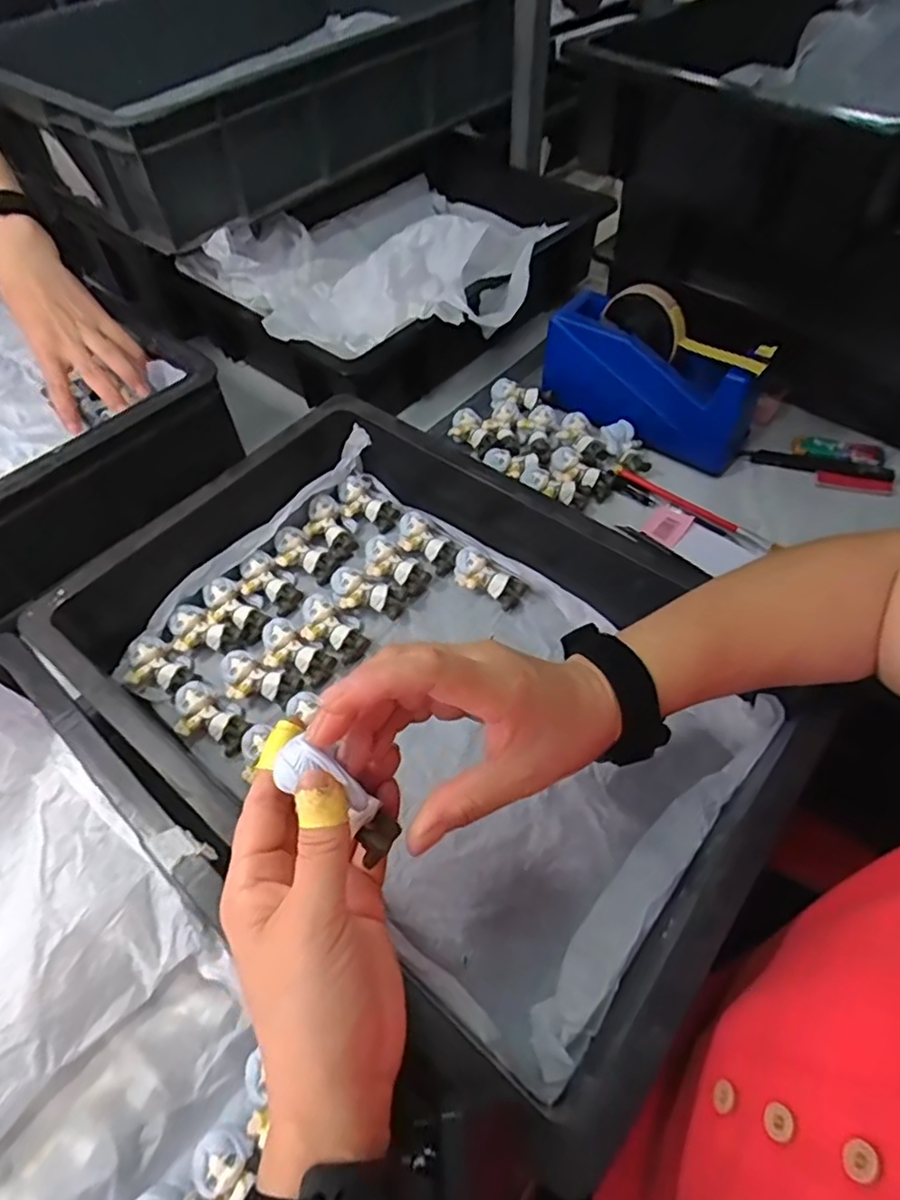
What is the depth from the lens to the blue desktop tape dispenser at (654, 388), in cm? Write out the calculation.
Edge pixels: (545, 347), (753, 414)
Real size across the view ≈ 20.4 cm
Size in the image = √((753 - 545)² + (414 - 347)²) = 219 px
Focal length ≈ 620 px
Distance from the camera = focal length × real size / size in the image = 620 × 20.4 / 219 = 57.8 cm
